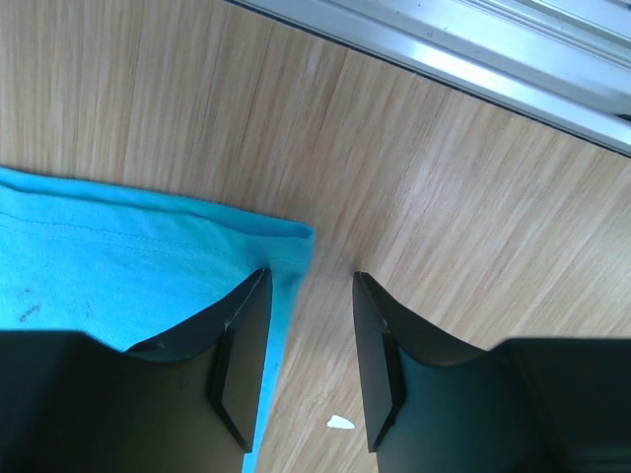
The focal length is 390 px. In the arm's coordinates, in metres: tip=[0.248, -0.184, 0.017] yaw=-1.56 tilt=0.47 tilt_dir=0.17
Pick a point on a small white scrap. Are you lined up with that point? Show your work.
Small white scrap: at (338, 423)
Spot straight below the gripper: (311, 273)
Error right in the image ≈ 0.014 m
Error up in the image ≈ -0.086 m
Image right, in the arm's axes = (cos(yaw), sin(yaw)) = (cos(-1.56), sin(-1.56)) = (0.011, -1.000)
Image up, in the arm's axes = (-sin(yaw), cos(yaw)) = (1.000, 0.011)
Move = error right * image right + error up * image up = 0.014 * (0.011, -1.000) + (-0.086) * (1.000, 0.011) = (-0.086, -0.015) m
New position = tip + move = (0.248, -0.184) + (-0.086, -0.015) = (0.162, -0.199) m
Length of the move = sqrt((-0.086)^2 + (-0.015)^2) = 0.087 m
Lined up (within 0.02 m)? 0.087 >= 0.02, so no
